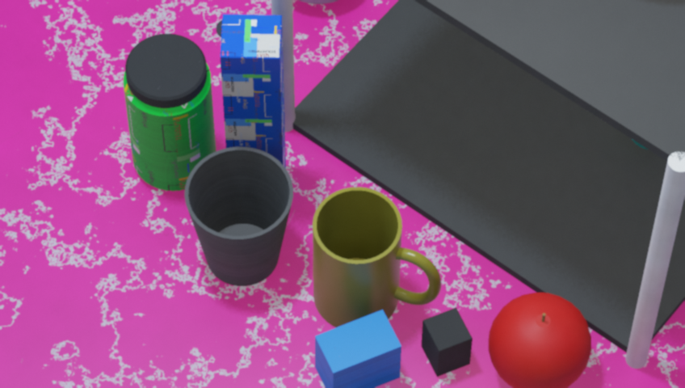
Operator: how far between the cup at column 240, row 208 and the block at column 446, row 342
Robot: 21 cm
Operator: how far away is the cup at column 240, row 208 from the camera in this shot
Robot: 205 cm
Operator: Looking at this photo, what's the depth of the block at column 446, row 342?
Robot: 196 cm
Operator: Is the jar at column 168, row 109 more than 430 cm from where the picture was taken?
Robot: no
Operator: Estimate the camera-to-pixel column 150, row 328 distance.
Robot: 202 cm
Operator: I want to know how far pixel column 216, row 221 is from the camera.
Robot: 205 cm
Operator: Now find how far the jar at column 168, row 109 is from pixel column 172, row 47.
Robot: 5 cm
